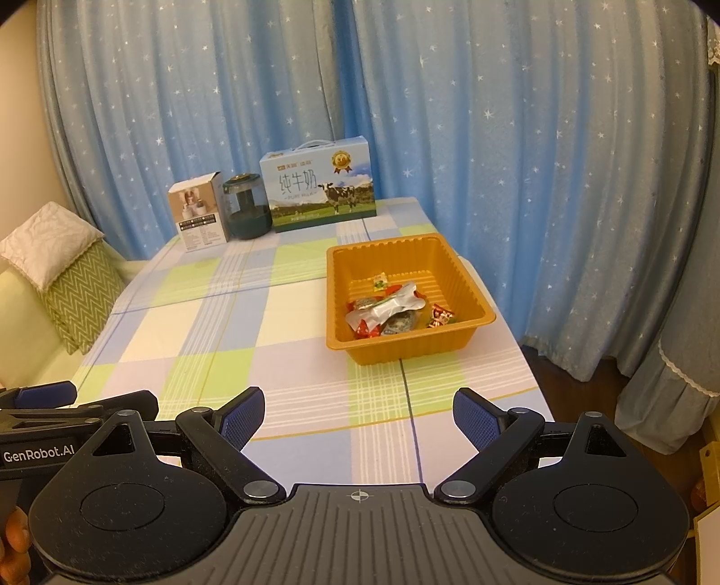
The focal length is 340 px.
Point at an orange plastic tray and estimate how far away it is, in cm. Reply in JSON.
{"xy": [426, 258], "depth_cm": 62.0}
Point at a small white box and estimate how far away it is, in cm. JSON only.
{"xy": [193, 198], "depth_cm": 78.2}
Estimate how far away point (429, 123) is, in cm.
86.0
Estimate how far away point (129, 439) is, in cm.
7.2
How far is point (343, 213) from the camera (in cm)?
85.7
